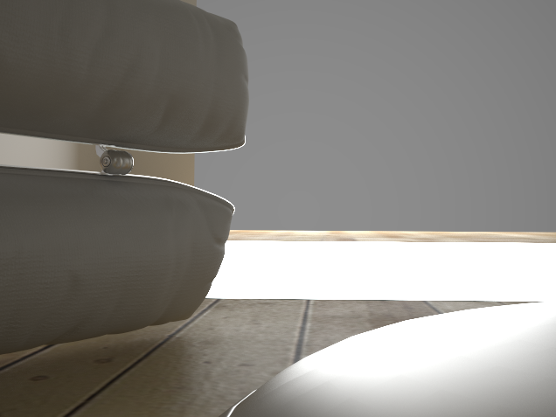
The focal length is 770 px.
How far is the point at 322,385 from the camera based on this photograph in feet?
1.17

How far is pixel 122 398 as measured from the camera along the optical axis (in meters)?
0.48

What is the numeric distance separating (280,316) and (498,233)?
184 inches

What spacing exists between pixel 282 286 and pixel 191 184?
16.3 feet

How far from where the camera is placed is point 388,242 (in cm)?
337

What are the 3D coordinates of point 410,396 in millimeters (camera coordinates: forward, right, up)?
(308, 52, -74)

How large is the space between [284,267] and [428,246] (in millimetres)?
1418

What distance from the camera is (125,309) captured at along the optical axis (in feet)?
1.98

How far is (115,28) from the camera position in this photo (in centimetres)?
53

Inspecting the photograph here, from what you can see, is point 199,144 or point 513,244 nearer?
point 199,144

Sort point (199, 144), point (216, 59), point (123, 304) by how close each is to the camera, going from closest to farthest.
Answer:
point (123, 304) < point (216, 59) < point (199, 144)

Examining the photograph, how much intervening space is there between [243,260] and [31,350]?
4.36ft

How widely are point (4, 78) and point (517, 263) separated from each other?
161 cm

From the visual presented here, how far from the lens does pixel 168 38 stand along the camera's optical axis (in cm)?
58

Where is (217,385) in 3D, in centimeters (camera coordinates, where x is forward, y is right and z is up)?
(52, -4, -12)

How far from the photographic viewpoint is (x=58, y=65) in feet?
1.63

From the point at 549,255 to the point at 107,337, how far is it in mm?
1821

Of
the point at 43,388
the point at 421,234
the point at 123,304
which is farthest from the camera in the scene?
the point at 421,234

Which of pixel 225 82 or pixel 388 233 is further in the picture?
pixel 388 233

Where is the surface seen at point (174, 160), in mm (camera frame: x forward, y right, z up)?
(6161, -821, 383)

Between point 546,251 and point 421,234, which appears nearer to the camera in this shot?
point 546,251

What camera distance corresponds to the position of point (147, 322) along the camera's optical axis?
0.64 m

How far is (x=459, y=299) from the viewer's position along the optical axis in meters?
1.06
